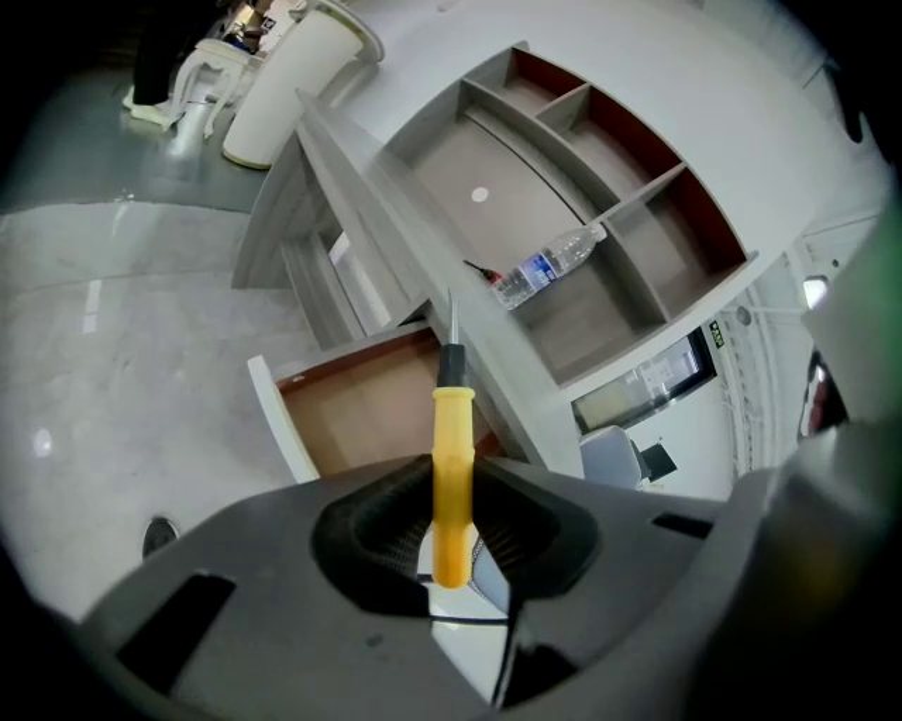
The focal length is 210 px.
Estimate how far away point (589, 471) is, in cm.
50.3
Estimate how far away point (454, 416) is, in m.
0.103
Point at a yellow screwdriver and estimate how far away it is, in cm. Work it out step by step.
Position in the image: (451, 452)
Opposite edges: (433, 445), (474, 445)
Span in the image = 474 - 433 = 41 px
Real span ≈ 2.0 cm
Depth = focal length · real span / span in the image = 210 · 2.0 / 41 = 10.2 cm
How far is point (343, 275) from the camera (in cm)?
76.7
